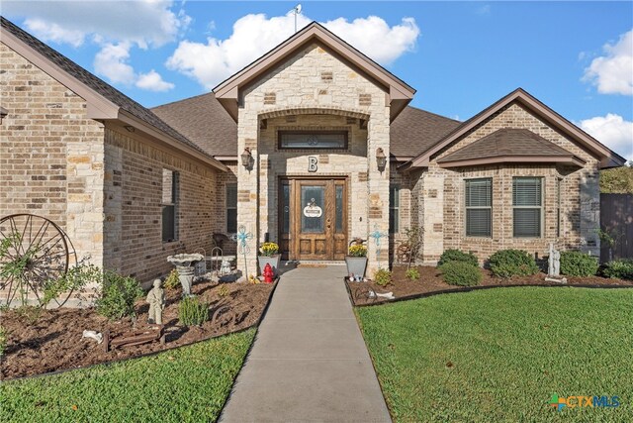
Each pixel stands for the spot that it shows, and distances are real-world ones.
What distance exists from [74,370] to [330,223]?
7979mm

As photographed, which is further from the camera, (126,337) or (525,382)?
(126,337)

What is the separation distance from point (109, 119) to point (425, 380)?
6793 mm

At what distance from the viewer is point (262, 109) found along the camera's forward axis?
8977 mm

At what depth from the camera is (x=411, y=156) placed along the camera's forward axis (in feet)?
40.1

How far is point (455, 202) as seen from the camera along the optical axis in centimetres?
1105

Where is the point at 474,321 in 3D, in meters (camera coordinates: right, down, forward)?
(2.65, 1.84, 5.83)

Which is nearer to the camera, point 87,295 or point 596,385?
point 596,385

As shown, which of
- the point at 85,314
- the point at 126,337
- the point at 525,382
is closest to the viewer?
the point at 525,382

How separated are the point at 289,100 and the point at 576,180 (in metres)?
9.11

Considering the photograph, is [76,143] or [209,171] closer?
[76,143]

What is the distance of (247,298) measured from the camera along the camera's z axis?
7086mm

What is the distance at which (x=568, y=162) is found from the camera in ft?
32.2

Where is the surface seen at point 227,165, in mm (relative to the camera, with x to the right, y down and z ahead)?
(-3299, -1695, 12945)

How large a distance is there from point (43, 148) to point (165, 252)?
359 centimetres

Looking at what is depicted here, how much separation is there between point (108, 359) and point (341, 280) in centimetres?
531

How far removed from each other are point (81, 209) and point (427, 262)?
9.40 meters

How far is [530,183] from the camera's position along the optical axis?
32.9 feet

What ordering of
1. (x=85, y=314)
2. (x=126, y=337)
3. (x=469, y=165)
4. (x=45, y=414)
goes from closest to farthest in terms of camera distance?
1. (x=45, y=414)
2. (x=126, y=337)
3. (x=85, y=314)
4. (x=469, y=165)

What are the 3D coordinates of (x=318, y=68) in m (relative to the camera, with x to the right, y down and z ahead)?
(0.06, -3.67, 8.95)

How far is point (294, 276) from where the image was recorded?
9008mm

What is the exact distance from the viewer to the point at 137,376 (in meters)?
3.92

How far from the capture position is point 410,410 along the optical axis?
332 cm
